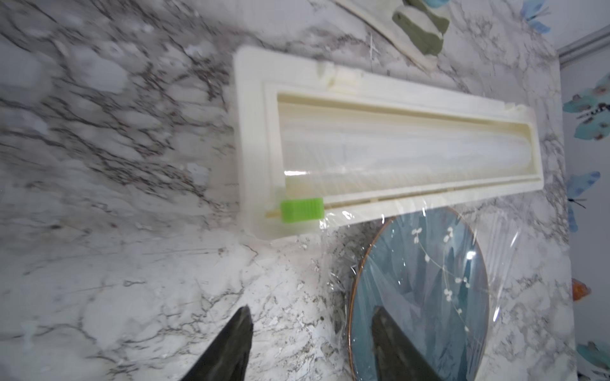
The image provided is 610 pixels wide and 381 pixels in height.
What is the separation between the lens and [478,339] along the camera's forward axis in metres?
0.265

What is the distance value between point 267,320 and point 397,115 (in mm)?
189

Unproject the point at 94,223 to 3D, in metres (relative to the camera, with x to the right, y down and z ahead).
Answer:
(-0.135, 0.017, 0.135)

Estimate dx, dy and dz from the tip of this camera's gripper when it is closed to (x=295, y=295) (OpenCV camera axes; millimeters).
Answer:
(-10, 33, 95)

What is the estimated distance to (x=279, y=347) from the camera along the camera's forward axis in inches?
7.09

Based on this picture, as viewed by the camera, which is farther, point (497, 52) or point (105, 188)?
point (497, 52)

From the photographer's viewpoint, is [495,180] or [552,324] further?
[552,324]

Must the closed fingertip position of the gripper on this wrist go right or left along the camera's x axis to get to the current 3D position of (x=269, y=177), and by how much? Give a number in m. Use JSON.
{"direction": "left", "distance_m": 0.019}

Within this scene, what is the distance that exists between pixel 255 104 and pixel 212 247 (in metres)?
0.108

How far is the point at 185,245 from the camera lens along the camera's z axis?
15.6 cm

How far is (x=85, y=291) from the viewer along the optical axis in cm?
13.1

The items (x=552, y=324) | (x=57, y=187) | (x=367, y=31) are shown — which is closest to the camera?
(x=57, y=187)

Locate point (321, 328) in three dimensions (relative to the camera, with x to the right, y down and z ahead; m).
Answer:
(0.013, 0.117, 0.198)

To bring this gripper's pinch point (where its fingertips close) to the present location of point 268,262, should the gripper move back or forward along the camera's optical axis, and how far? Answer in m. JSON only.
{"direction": "forward", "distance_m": 0.086}

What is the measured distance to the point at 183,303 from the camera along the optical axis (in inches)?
6.02

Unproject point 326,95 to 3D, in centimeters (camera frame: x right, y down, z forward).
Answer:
(1.1, -5.4, 12.6)

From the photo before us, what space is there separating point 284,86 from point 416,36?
0.257 metres

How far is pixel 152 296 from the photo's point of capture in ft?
0.477

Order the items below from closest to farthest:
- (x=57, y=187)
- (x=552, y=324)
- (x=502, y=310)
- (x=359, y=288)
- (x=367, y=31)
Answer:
(x=57, y=187), (x=359, y=288), (x=367, y=31), (x=502, y=310), (x=552, y=324)

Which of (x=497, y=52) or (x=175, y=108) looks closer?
(x=175, y=108)

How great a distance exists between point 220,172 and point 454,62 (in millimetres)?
371

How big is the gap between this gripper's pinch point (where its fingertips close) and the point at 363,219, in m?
0.068

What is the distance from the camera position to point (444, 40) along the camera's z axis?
0.316 meters

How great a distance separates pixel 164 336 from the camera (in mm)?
147

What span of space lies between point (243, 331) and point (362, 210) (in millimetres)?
91

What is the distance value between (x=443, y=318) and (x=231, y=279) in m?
0.246

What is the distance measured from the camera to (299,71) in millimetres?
118
